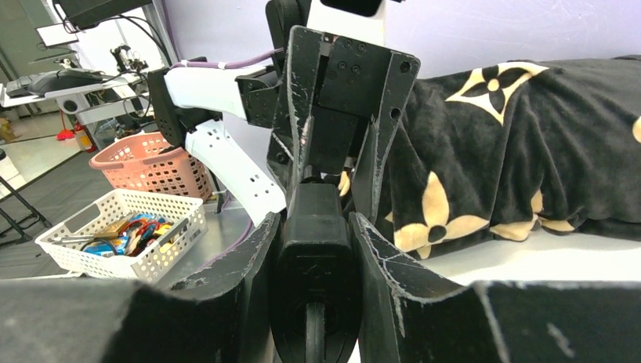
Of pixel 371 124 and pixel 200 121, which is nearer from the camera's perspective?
pixel 371 124

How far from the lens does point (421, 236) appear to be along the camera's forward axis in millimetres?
520

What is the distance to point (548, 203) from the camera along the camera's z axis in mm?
526

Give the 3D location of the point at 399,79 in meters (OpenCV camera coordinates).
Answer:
(0.053, -0.068, 0.226)

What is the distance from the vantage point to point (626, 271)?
0.49 metres

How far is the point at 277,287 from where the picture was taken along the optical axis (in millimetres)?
102

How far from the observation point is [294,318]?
105 millimetres

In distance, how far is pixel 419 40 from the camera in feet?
2.23

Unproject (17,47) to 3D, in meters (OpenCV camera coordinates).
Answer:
(-3.464, -1.532, 3.841)

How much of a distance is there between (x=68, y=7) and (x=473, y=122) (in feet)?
2.70

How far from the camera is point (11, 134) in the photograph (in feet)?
16.12

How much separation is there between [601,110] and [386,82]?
1.502 feet

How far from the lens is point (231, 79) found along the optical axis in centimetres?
39.7

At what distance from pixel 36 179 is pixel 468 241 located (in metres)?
4.72

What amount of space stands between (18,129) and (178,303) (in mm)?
6632

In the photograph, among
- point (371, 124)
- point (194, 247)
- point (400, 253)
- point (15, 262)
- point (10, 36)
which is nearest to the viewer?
point (400, 253)

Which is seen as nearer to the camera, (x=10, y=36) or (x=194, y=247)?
(x=194, y=247)

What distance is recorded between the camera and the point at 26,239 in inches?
103.35

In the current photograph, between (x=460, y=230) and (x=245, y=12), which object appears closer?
(x=460, y=230)

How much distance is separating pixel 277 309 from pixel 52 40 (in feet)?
15.57

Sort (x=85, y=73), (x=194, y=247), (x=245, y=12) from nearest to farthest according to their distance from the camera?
(x=85, y=73) < (x=245, y=12) < (x=194, y=247)

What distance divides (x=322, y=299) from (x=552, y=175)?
0.53 metres

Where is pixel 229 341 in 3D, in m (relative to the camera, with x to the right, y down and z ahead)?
(-0.017, 0.030, 0.064)
